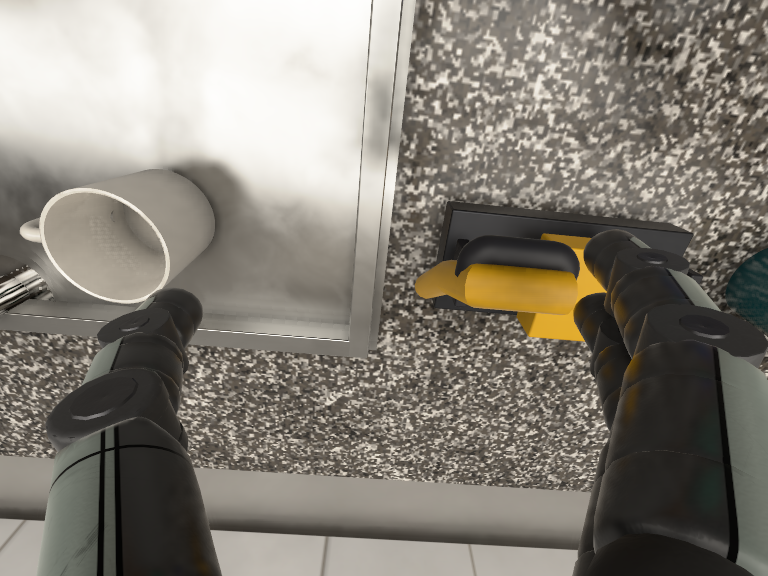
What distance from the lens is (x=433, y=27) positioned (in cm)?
28.3

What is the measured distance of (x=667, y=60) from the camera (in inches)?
11.54

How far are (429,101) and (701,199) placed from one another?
273mm

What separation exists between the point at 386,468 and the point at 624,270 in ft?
1.644

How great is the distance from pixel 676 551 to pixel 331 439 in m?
0.499

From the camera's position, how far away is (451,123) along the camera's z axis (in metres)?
0.314

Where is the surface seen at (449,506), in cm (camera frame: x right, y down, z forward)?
(12.0, 40.0, 67.1)

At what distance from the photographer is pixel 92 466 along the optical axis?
0.060 metres

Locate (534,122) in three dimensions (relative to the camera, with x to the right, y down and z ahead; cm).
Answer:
(12.9, -14.2, 31.4)

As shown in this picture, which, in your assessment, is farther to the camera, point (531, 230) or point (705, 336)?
point (531, 230)

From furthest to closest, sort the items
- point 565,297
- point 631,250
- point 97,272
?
point 97,272, point 565,297, point 631,250

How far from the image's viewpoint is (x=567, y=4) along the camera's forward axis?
0.276 meters

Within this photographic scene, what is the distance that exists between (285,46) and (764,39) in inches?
14.79

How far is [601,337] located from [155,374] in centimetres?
11.8

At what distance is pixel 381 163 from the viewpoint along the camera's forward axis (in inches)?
11.82

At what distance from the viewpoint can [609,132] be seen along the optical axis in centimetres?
31.8

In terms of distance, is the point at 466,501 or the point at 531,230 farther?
the point at 466,501

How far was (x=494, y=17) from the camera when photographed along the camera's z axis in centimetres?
28.0

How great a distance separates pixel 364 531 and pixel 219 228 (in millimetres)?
551

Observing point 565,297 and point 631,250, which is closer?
point 631,250

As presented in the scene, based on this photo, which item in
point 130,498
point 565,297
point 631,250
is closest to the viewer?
point 130,498

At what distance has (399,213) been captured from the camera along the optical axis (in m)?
0.350

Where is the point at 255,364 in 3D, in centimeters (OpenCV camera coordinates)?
(-15.2, 9.0, 43.3)
